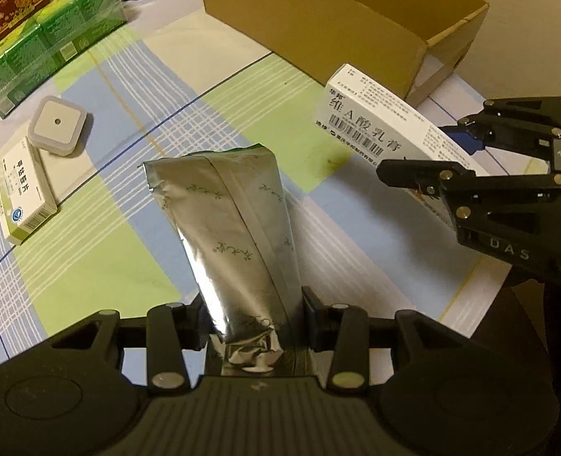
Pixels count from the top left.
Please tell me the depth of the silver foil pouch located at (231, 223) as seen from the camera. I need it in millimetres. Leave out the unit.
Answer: 110
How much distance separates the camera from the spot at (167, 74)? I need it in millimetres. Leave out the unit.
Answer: 327
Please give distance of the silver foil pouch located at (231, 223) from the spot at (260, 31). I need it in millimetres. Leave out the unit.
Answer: 315
